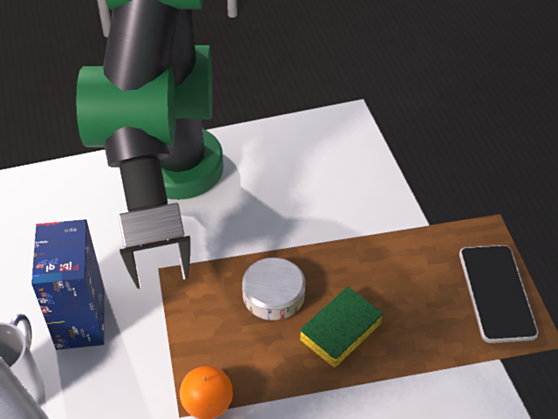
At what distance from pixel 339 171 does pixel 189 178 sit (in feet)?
0.772

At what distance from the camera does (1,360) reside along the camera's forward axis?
23.19 inches

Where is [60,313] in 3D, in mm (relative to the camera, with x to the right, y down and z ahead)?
(-270, 129, 1040)

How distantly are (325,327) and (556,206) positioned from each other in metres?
1.193

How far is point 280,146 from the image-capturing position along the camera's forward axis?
4.416 ft

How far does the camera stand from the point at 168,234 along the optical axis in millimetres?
1043

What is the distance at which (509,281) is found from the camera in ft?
3.837

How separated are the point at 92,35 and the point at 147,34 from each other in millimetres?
1597

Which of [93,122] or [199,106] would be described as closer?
[93,122]

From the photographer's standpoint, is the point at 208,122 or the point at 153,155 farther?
the point at 208,122

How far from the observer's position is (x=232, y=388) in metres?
1.068

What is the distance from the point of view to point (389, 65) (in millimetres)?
2436

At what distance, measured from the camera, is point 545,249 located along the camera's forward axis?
2.009m

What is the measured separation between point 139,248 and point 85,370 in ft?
0.586

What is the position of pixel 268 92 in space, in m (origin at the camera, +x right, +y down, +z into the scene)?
(-0.028, -0.328, 2.356)

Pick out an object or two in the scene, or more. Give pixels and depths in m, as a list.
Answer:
- box [69, 284]: 0.996 m
- sponge [341, 326]: 1.097 m

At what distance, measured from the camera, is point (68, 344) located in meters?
1.094

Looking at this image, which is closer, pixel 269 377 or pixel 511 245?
pixel 269 377
